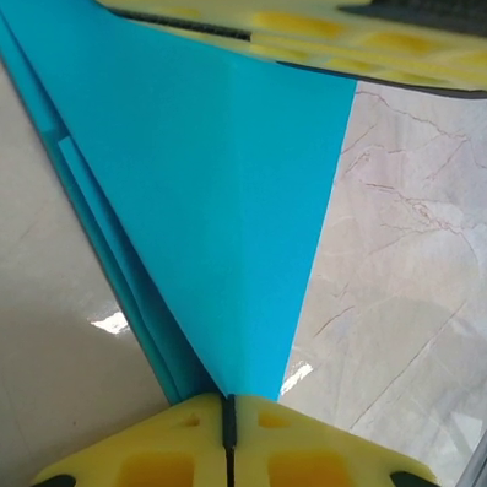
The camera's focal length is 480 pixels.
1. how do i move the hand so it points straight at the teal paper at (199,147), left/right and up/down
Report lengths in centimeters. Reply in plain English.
It needs 0.5 cm left and 5.1 cm up.
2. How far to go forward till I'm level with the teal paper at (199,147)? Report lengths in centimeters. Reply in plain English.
About 1.0 cm, forward only.
